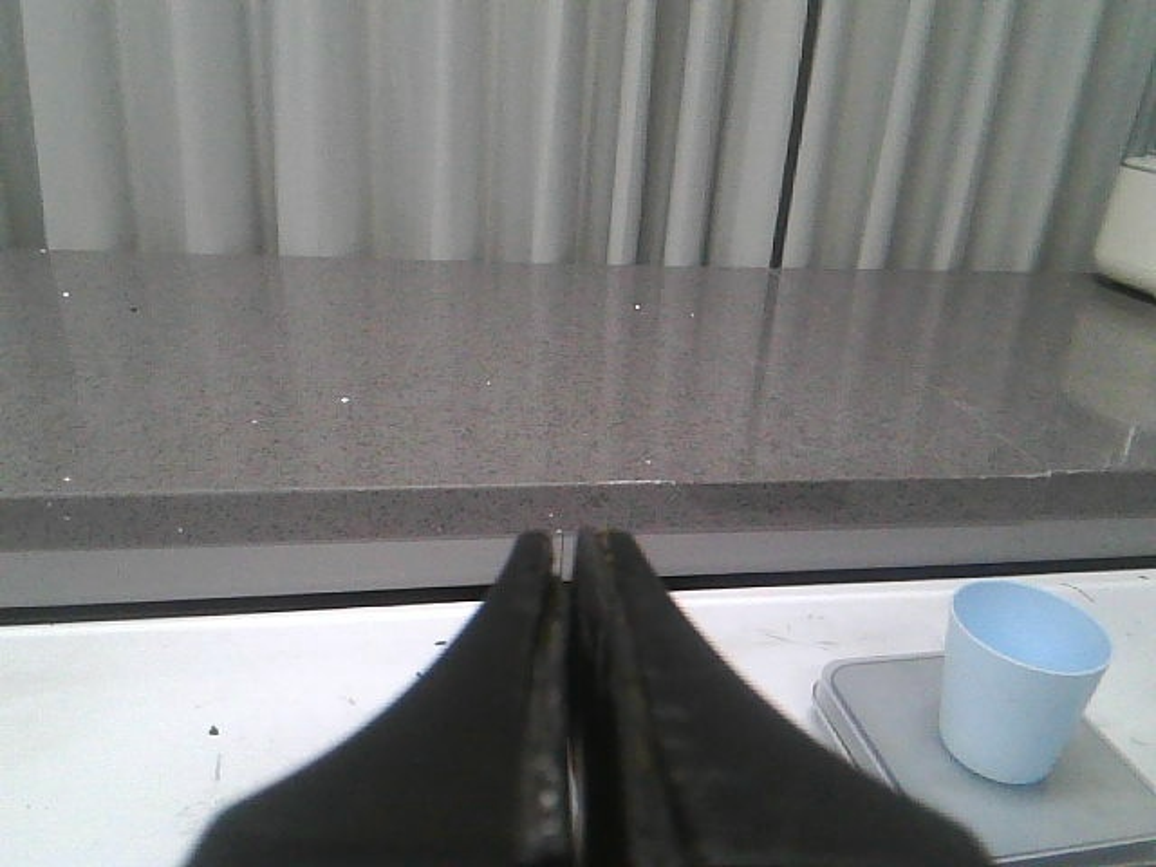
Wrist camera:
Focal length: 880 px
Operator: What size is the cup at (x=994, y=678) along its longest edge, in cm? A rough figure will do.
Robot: 10cm
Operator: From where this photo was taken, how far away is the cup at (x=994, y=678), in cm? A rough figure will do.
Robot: 44cm
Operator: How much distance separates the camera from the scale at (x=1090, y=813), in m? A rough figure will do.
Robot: 0.45m
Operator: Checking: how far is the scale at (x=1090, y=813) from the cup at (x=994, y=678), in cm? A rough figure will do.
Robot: 9cm
